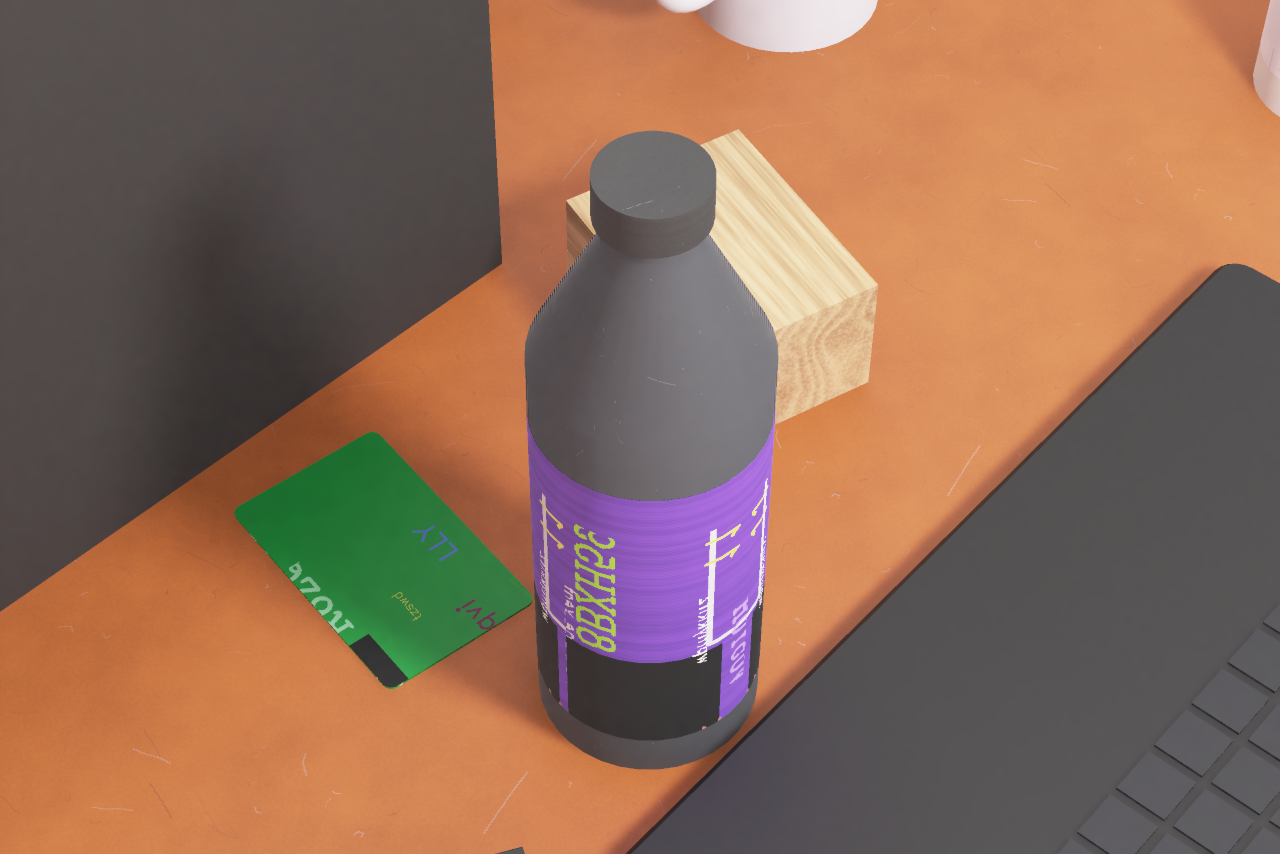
**Question:** What is the depth value of the card at pixel (383, 559)?
**Answer:** Depth: 0.808 meters.

**Question:** Am I right that the bottle at pixel (650, 468) is closer to the camera than the point at (66, 771), or not?
**Answer:** yep

**Question:** Need depth of the point at (1259, 460) from the camera.
**Answer:** The depth is 0.821 meters.

**Question:** In the actual world, the bottle at pixel (650, 468) is how far from the card at pixel (383, 559)?
**Answer:** My estimate is 0.174 meters.

**Question:** What distance is the point at (725, 236) from the camera at?
**Answer:** 0.836 meters or so.

**Question:** Tell me which of the point at (1158, 743) and the point at (1054, 30) sits nearer to the lens.
**Answer:** Closer: the point at (1158, 743)

**Question:** Say the depth of the point at (1053, 330).
**Answer:** Depth: 0.872 meters.

